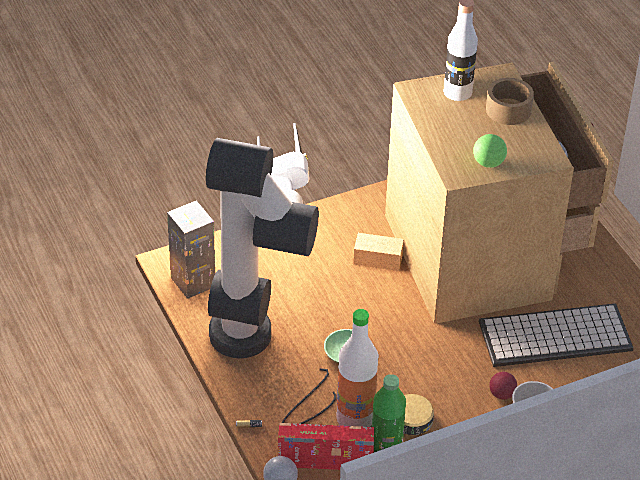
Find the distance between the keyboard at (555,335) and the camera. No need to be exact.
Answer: 3.7 meters
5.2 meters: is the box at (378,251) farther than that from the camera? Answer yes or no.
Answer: No
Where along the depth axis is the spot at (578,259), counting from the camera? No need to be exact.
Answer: 3.9 meters
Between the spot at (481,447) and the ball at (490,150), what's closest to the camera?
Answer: The spot at (481,447)
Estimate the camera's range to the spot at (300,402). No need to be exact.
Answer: 3.6 meters
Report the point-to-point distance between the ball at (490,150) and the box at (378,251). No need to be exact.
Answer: 0.5 meters
